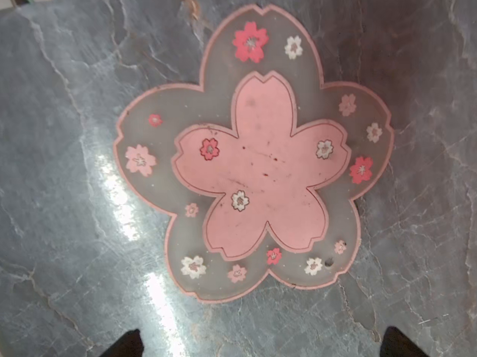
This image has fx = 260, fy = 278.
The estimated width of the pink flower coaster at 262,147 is 0.142 m.
